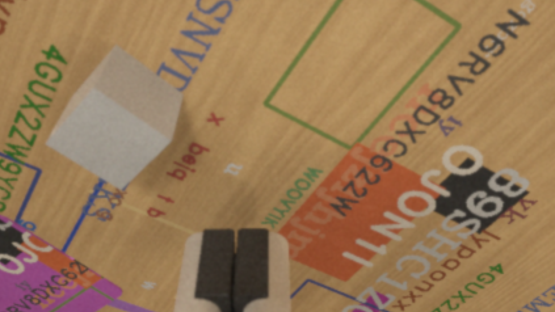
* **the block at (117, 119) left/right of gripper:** Left
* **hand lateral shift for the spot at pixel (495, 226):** Right 8.6 cm
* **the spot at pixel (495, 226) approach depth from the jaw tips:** 2.1 cm
